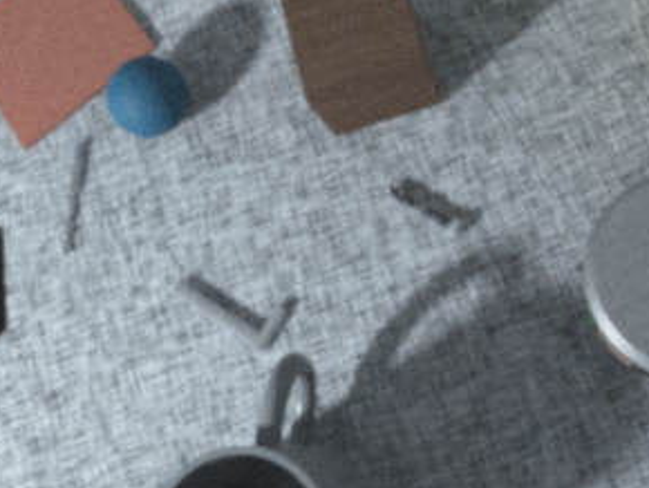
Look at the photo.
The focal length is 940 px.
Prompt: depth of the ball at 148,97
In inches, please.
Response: 17.3in

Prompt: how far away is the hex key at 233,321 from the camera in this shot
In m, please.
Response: 0.439m

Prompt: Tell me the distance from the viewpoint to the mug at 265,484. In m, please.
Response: 0.423m

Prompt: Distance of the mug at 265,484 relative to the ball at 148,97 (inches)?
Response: 7.2in

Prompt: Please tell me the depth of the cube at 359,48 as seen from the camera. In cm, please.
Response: 39.7cm

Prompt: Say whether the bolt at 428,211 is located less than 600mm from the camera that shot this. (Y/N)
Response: Y

